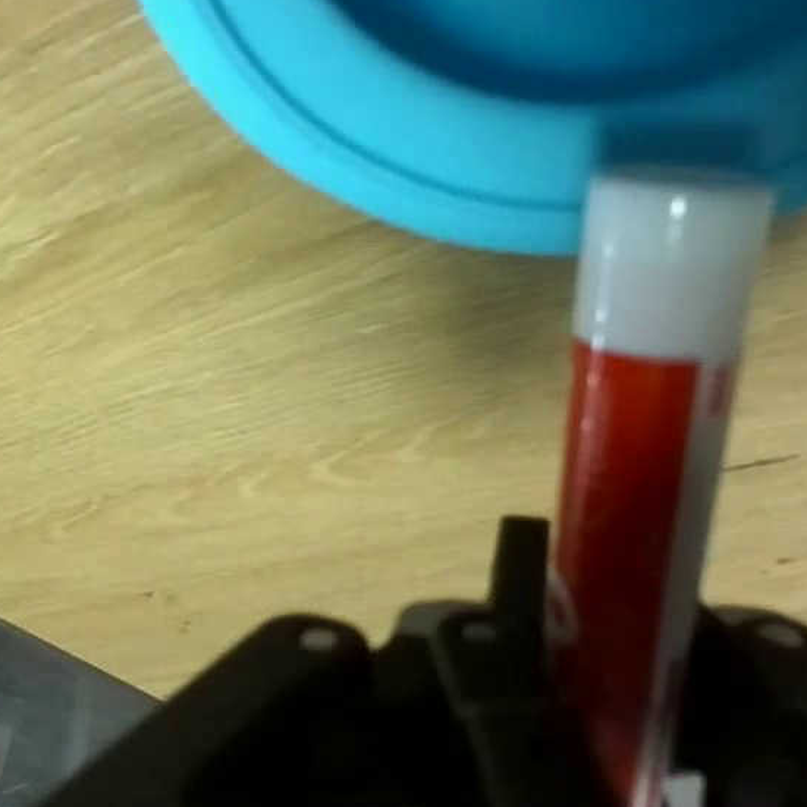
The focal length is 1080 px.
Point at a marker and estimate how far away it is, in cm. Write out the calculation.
Pixel: (634, 486)
Opposite edges: (563, 478), (711, 506)
Size in the image = √((711 - 563)² + (506 - 478)²) = 151 px
Actual size ≈ 1.7 cm
Depth = focal length × actual size / size in the image = 1080 × 1.7 / 151 = 12.2 cm
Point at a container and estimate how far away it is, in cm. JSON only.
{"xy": [405, 148], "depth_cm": 13.0}
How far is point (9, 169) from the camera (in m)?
0.23
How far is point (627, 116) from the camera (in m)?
0.13
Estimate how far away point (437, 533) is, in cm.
35.5
